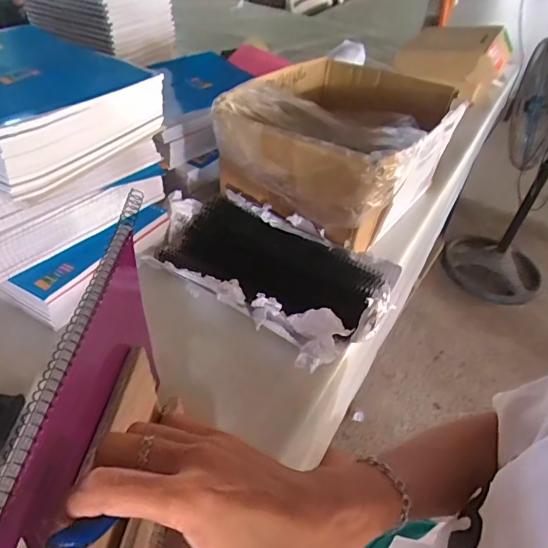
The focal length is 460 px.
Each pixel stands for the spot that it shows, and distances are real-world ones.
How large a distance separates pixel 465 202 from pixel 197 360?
160.5 cm

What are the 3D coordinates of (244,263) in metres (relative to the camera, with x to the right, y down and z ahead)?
(-0.039, -0.014, 0.612)

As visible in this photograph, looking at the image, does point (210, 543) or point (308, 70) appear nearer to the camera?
point (210, 543)

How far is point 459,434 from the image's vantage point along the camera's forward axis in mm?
369

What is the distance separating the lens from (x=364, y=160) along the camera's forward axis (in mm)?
521

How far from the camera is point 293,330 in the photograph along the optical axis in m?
0.511

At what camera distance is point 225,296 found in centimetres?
54.1

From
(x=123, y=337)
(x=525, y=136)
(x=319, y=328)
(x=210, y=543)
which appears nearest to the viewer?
(x=210, y=543)

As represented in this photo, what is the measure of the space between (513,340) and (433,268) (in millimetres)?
348

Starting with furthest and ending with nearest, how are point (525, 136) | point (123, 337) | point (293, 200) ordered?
point (525, 136) > point (293, 200) > point (123, 337)

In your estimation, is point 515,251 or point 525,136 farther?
point 515,251

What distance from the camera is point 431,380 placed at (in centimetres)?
139.7

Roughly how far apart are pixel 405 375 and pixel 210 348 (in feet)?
3.447

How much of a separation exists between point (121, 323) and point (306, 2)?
218.0 cm

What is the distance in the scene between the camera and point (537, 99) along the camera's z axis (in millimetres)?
1282

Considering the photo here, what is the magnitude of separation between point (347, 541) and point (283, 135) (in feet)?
1.428

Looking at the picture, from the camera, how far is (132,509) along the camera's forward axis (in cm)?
21.3

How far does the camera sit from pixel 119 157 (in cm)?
54.6

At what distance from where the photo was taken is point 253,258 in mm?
611

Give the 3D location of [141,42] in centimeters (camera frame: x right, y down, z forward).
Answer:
(-31.5, -55.1, 110.4)

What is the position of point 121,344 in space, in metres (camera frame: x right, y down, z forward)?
(-0.125, 0.057, 0.379)

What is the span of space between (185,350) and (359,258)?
0.795 ft

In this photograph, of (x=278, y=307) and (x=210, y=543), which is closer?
(x=210, y=543)
